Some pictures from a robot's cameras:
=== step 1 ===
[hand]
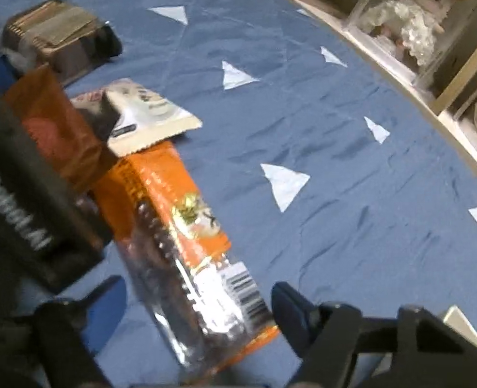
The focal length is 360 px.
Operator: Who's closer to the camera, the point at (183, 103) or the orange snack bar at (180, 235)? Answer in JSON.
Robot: {"answer": "orange snack bar at (180, 235)"}
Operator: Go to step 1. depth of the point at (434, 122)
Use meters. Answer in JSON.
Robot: {"answer_m": 0.437}
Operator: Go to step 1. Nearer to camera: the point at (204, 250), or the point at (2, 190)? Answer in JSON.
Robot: {"answer": "point at (2, 190)"}
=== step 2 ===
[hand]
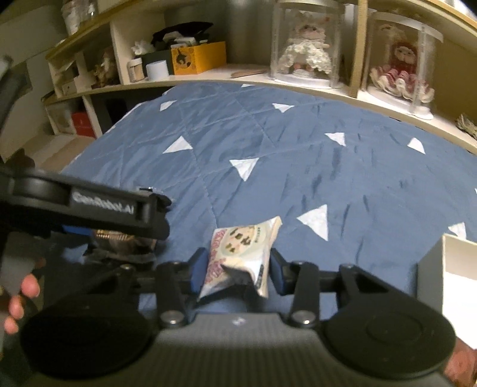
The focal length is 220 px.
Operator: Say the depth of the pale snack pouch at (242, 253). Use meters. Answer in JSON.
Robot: {"answer_m": 0.129}
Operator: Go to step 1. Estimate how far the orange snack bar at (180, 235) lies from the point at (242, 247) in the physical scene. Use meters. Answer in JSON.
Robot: {"answer_m": 0.050}
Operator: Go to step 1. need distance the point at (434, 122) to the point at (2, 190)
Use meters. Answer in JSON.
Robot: {"answer_m": 0.501}
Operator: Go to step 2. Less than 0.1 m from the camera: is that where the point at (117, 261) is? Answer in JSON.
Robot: {"answer": false}
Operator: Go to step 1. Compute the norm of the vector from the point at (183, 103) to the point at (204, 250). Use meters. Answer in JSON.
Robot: {"answer_m": 0.125}
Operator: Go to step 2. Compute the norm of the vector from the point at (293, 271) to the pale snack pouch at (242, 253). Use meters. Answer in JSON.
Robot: {"answer_m": 0.039}
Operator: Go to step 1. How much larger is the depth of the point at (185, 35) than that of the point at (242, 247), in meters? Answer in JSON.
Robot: {"answer_m": 0.100}
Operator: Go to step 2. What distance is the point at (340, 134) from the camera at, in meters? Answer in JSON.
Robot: {"answer_m": 0.301}
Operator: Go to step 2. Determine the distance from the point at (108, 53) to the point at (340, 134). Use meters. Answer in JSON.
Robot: {"answer_m": 0.891}
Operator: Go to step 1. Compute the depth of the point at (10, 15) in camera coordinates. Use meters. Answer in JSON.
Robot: {"answer_m": 0.219}
